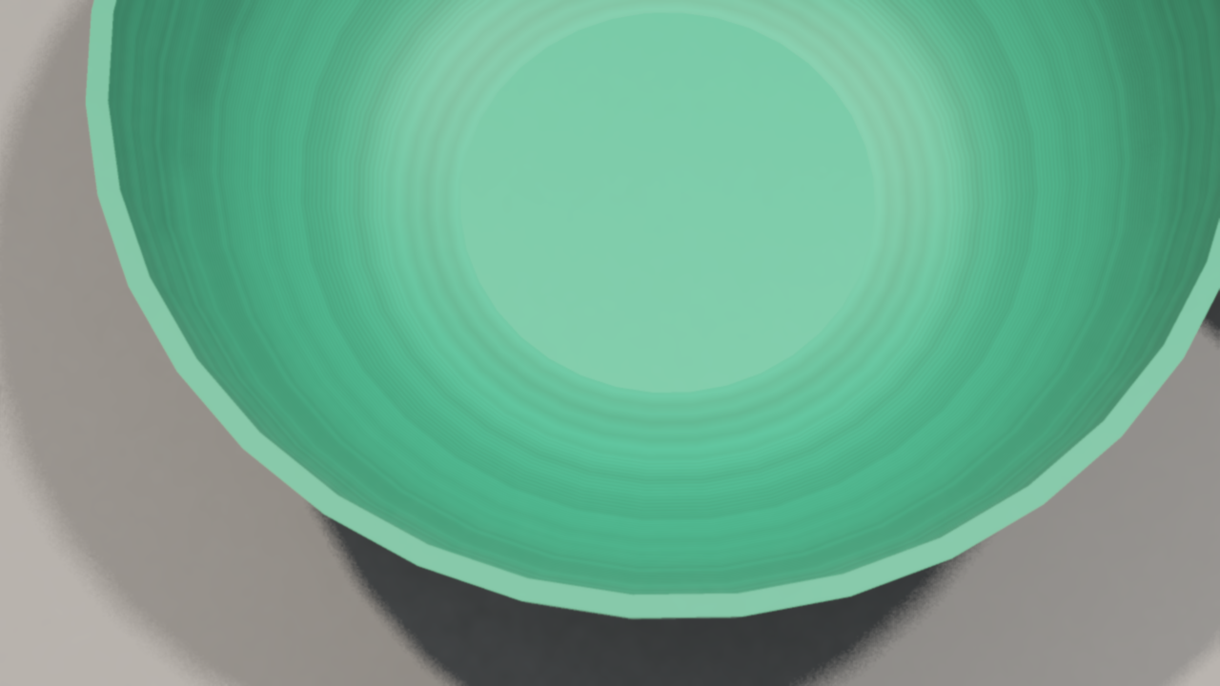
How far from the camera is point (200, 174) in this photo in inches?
14.65

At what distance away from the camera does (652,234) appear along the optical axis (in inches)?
15.64

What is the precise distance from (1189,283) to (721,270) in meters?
0.079

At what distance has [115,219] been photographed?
1.129 feet

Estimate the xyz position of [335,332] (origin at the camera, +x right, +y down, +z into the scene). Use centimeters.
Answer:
(-4.0, -0.1, 38.0)

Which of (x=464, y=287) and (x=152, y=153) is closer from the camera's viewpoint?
(x=152, y=153)

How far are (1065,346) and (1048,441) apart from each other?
23 mm

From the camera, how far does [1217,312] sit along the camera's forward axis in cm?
39.7

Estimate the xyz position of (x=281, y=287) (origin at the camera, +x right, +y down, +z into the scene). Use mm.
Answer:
(-48, -8, 377)

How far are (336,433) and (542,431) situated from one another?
3.6cm

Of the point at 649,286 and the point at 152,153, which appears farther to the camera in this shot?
the point at 649,286

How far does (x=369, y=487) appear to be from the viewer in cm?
35.2

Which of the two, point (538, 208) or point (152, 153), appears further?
point (538, 208)

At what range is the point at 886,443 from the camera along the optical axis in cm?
37.6

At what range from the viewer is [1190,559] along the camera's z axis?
0.383 m

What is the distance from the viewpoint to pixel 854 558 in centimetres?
34.4

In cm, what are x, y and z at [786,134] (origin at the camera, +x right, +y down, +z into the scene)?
(2.7, -3.2, 40.3)

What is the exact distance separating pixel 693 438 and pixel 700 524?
0.020m

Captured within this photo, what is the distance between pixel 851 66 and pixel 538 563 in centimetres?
10.3

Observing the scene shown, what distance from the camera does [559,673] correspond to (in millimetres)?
378
